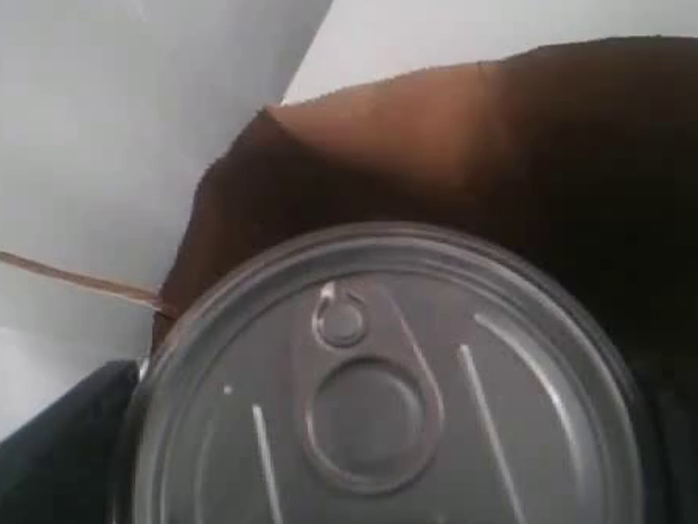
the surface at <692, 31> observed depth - 485mm
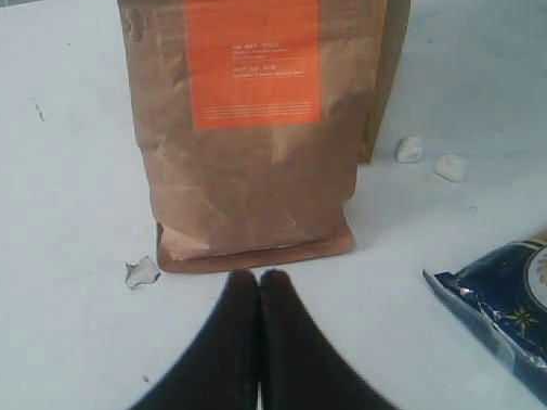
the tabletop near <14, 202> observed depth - 358mm
